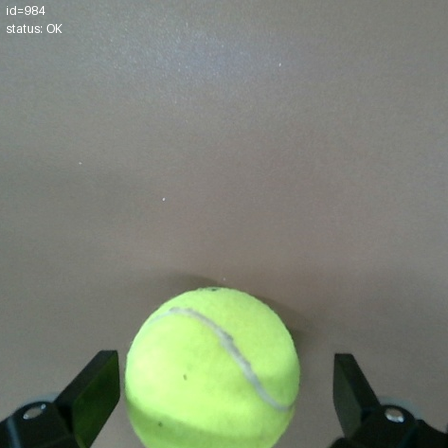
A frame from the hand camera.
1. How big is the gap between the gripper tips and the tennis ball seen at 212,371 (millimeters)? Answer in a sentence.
The gap is 43 mm.
